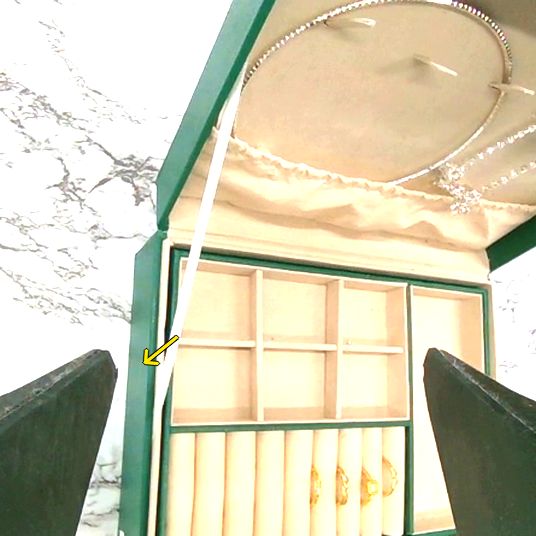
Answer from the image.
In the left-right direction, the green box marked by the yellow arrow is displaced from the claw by 0.065 m left.
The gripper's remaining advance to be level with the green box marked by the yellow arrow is 0.059 m.
